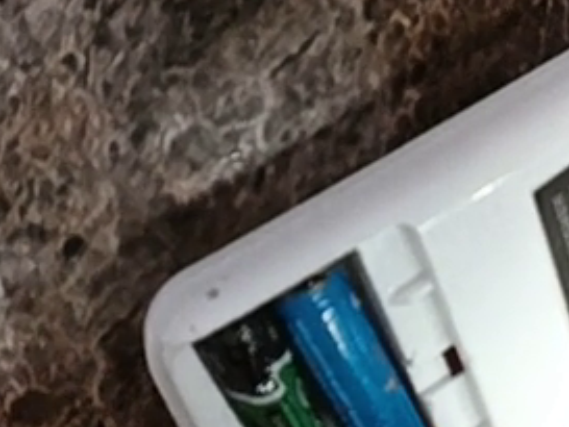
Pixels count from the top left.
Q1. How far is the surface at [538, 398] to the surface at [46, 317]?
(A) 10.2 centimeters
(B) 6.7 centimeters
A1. (B) 6.7 centimeters

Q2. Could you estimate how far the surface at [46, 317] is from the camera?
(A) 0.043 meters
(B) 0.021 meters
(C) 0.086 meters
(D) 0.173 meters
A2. (C) 0.086 meters

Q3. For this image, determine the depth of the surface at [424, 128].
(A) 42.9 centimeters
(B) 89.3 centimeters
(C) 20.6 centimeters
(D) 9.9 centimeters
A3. (D) 9.9 centimeters

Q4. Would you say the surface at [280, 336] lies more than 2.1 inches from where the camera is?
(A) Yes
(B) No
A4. (A) Yes

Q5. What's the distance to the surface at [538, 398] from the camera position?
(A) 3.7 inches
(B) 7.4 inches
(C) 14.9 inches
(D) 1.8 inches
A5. (A) 3.7 inches

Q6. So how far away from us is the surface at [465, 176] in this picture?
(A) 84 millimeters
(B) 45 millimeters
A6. (A) 84 millimeters

